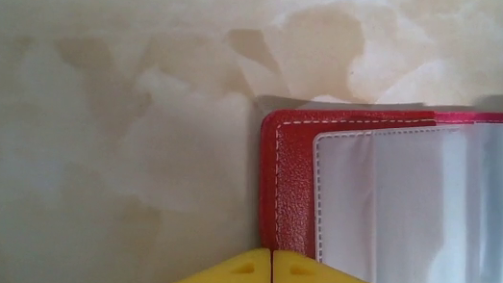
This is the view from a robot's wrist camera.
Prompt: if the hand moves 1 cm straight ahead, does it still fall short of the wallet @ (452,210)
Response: Yes.

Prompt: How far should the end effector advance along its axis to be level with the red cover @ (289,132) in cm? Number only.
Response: 1.7

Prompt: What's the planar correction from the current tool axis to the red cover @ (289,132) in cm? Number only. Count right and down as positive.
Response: (0.4, -2.9)

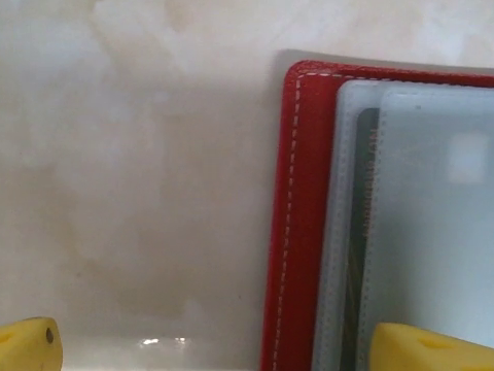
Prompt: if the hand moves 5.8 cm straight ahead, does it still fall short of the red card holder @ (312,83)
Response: No.

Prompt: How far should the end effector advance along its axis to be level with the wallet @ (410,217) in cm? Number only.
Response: 1.2

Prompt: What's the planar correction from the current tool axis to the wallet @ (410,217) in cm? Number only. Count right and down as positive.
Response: (4.4, -2.6)

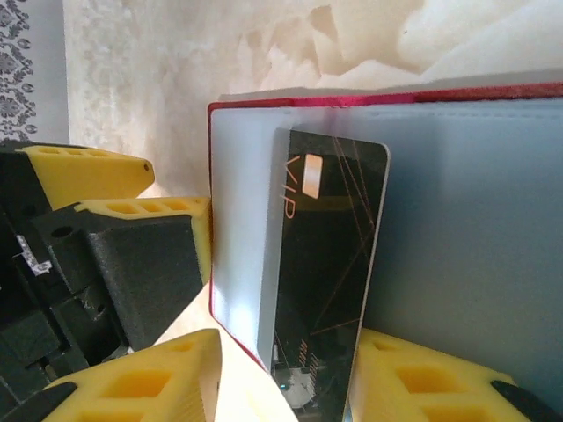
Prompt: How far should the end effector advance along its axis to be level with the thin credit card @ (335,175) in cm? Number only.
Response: 0.7

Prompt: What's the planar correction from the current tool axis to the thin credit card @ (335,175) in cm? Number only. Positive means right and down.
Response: (1.2, -4.6)

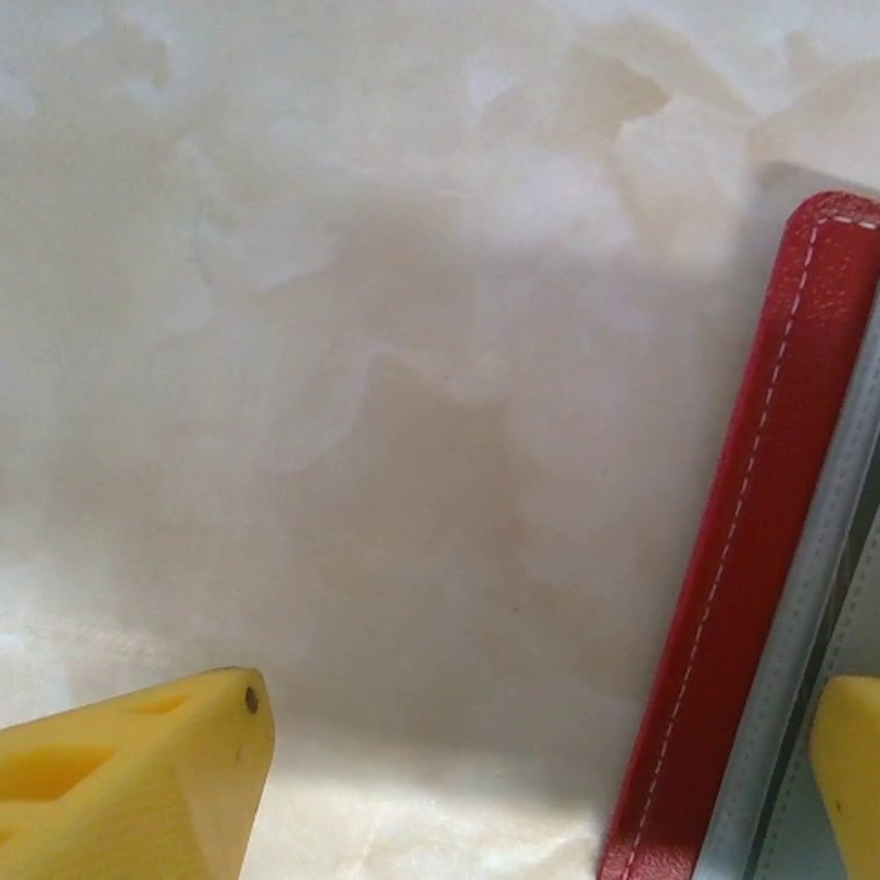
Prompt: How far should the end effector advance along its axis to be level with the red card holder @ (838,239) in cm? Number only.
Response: 2.2

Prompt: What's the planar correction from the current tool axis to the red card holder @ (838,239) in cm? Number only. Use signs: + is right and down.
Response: (3.6, -5.6)

